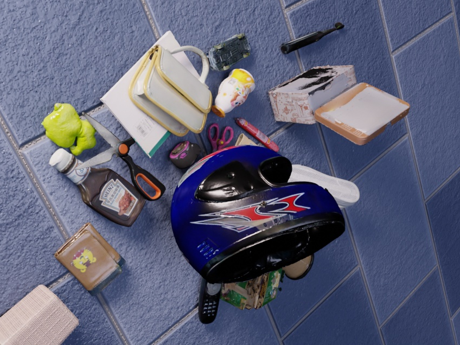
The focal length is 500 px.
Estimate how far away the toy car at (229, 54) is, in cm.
105.7
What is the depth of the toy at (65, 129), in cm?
88.0
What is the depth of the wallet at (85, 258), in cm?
93.5
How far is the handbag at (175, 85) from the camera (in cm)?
96.0
